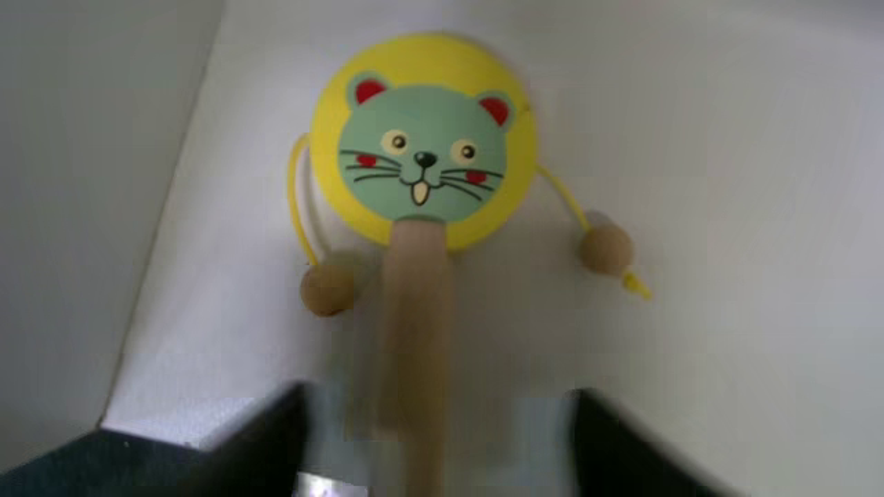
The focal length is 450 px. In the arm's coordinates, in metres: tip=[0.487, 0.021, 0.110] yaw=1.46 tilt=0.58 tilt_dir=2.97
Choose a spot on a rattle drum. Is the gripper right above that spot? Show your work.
Rattle drum: pixel (421, 138)
Going straight down, the gripper lands at: (441, 391)
Gap right in the image ≈ -0.007 m
Gap up in the image ≈ 0.059 m
Image right, in the arm's axes = (cos(yaw), sin(yaw)) = (cos(1.46), sin(1.46)) = (0.111, 0.994)
Image up, in the arm's axes = (-sin(yaw), cos(yaw)) = (-0.994, 0.111)
Move = gap right · image right + gap up · image up = -0.007 · (0.111, 0.994) + 0.059 · (-0.994, 0.111) = (-0.059, 0.000) m
New position = tip + move = (0.487, 0.021) + (-0.059, 0.000) = (0.428, 0.021) m
Length of the move = √((-0.059)² + 0.000²) = 0.059 m
Lined up (within 0.02 m)? 0.059 ≥ 0.02, so no
